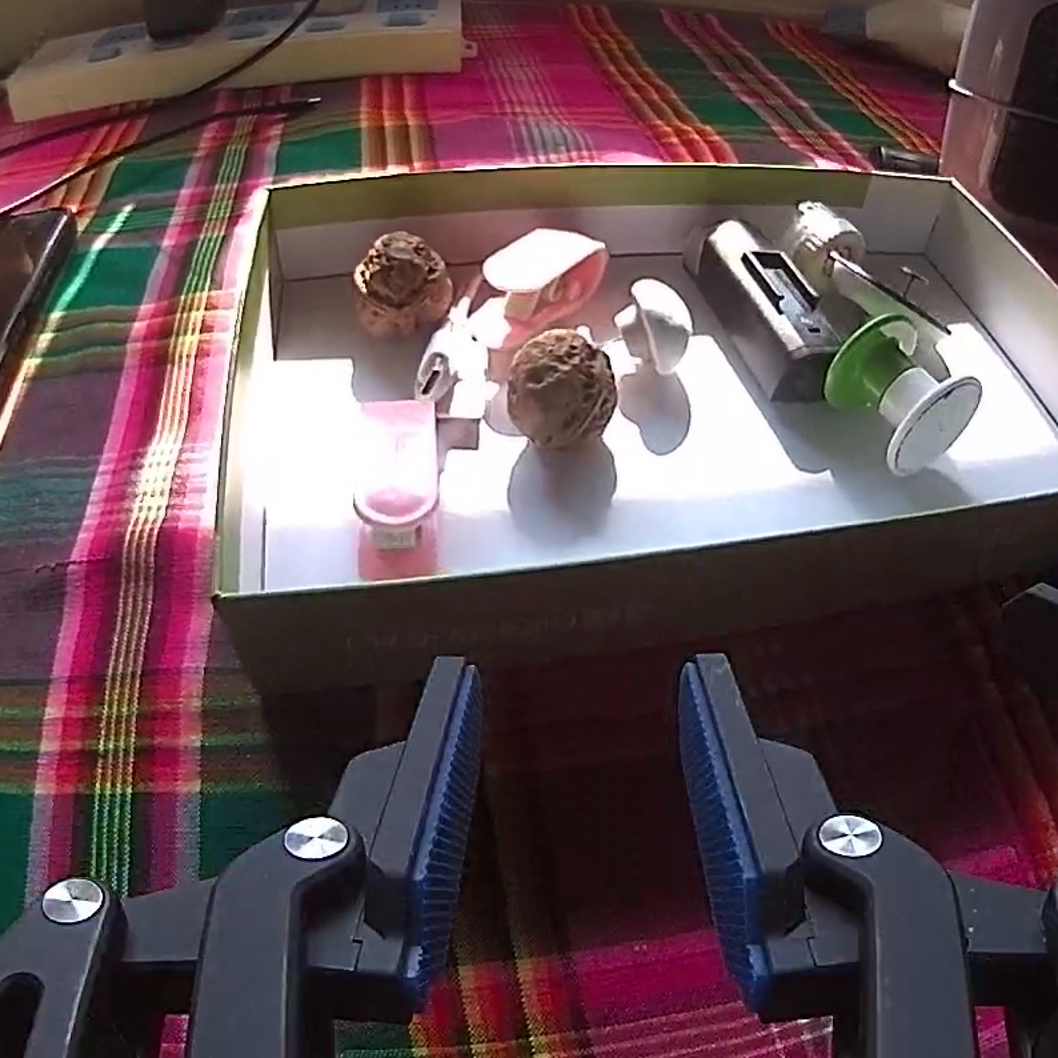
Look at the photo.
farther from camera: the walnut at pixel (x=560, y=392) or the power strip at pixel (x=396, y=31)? power strip
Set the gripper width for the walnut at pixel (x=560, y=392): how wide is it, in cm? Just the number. 2.6
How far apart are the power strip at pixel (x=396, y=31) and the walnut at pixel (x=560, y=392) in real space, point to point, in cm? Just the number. 28.0
